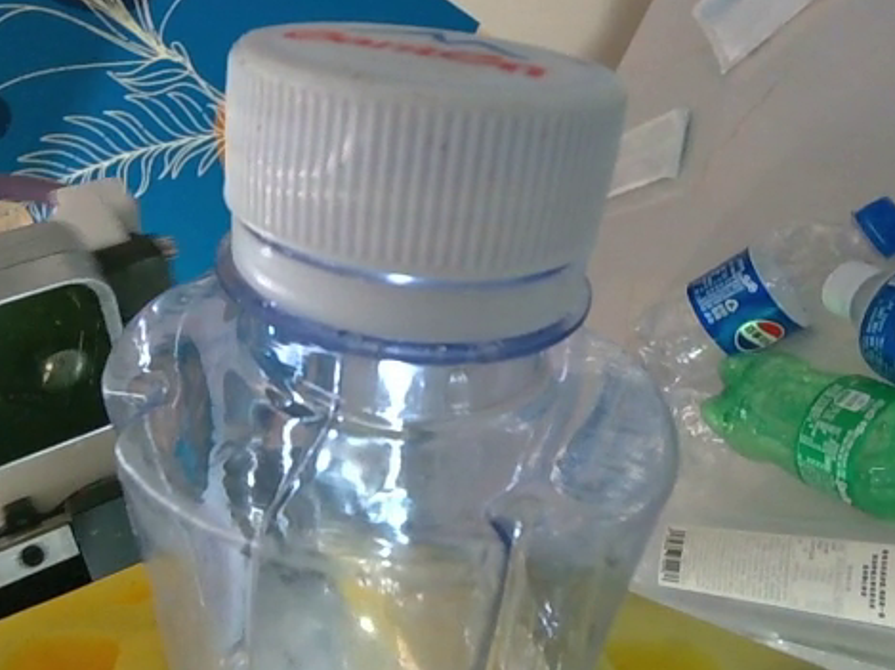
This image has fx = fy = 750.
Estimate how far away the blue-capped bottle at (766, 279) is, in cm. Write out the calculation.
Real size ~ 5.4 cm
Edges: (744, 250), (803, 327)
Apparent size = sqrt((803 - 744)**2 + (327 - 250)**2) = 97 px
Depth = focal length * real size / apparent size = 750 * 5.4 / 97 = 41.8 cm
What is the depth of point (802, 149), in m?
0.501
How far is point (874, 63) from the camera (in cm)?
47.8
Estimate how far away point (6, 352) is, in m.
0.146
